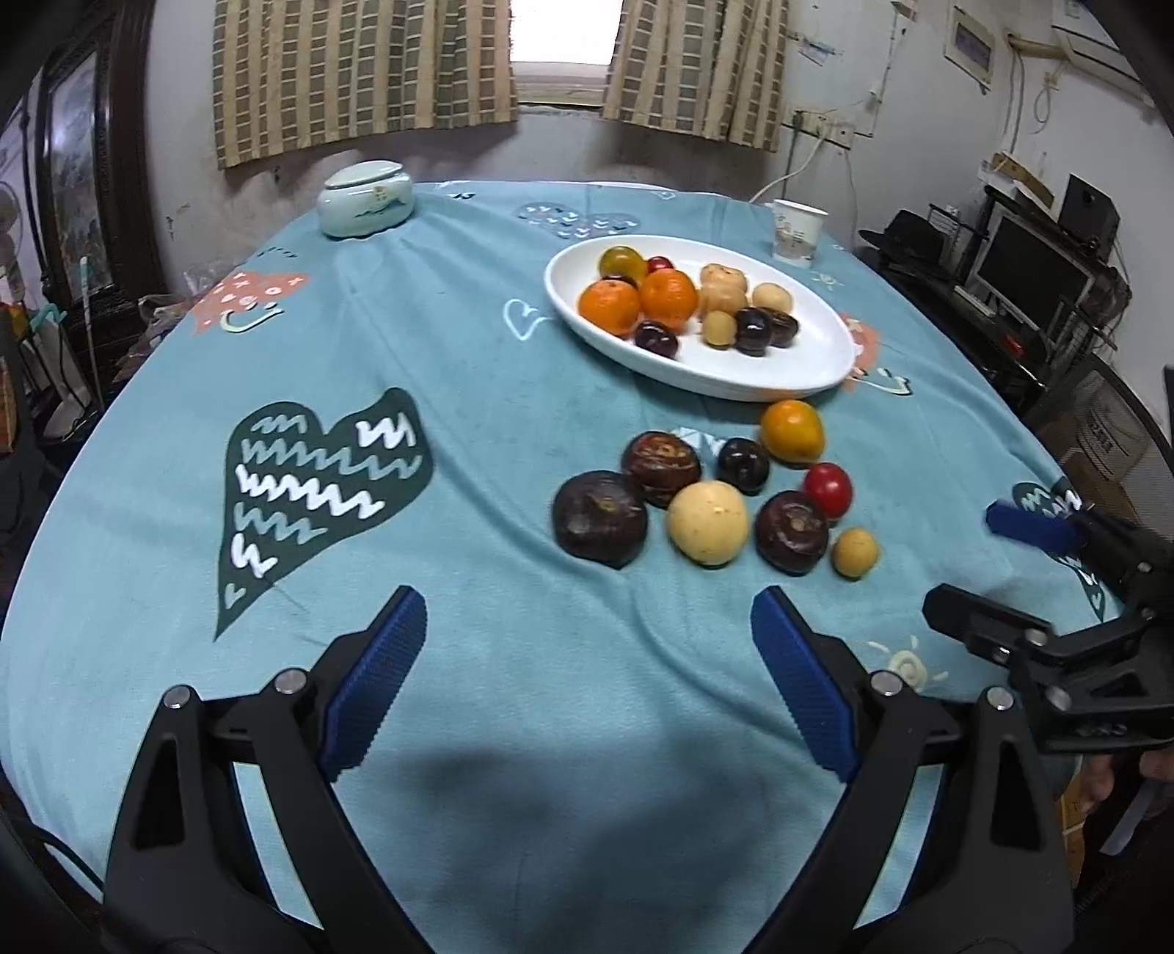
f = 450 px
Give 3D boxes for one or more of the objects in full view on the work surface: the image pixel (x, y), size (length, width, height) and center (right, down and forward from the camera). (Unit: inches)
- round yellow fruit: [708, 522]; [1.4, 1.1, 1.1]; [2.1, 0.9, 7.8] in
- round yellow fruit: [855, 552]; [0.9, 0.7, 0.8]; [5.3, 1.6, 7.7] in

